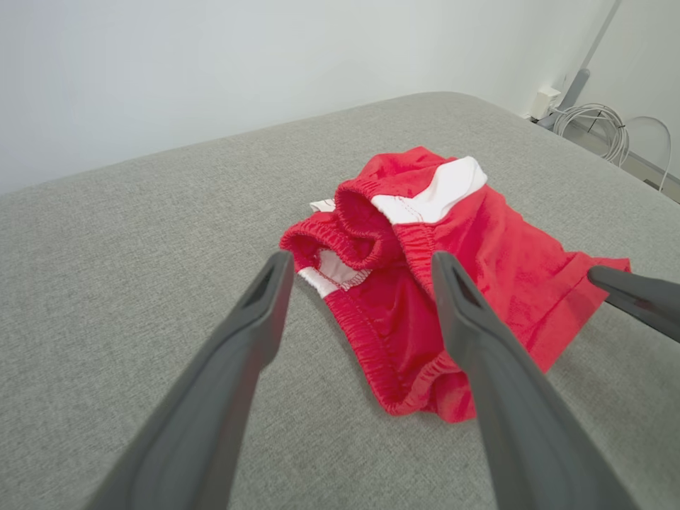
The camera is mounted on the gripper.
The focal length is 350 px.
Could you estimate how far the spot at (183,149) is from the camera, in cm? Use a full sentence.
The camera sees the spot at (183,149) at a depth of 30.5cm.
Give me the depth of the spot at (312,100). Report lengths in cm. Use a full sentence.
In camera coordinates, the spot at (312,100) has a depth of 54.3cm.
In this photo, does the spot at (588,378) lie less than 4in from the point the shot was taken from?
no
